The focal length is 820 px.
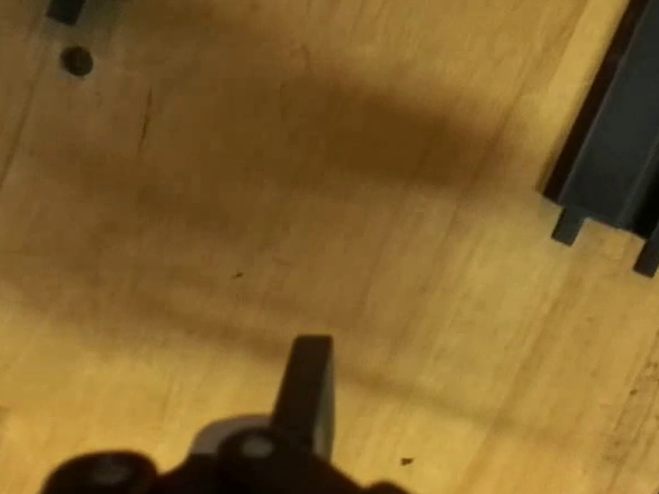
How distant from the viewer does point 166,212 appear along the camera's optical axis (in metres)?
0.274

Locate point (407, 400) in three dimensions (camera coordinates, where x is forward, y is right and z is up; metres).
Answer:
(0.299, 0.029, -0.057)

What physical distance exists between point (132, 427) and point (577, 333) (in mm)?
164

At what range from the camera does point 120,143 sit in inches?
10.52

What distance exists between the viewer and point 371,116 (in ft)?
0.895

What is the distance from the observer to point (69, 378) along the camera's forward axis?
284 mm

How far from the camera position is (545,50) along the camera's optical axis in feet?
0.897

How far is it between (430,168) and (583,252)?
0.066 metres

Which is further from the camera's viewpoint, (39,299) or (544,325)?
(544,325)

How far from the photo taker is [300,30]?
26.4cm

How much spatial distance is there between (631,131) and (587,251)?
0.047 meters

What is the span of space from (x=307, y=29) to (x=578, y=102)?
9.7cm

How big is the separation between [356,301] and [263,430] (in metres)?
0.171

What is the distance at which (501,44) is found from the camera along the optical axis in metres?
0.272

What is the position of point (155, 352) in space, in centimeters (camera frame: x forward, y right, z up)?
(28.5, -5.9, -3.6)

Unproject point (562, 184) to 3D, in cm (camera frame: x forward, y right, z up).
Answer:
(27.5, 8.0, 2.1)

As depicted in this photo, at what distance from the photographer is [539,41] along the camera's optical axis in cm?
27.3

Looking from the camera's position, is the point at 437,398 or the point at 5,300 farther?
the point at 437,398

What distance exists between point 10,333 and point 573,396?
0.660 feet

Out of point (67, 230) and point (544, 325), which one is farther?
point (544, 325)

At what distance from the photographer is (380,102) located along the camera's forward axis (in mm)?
272
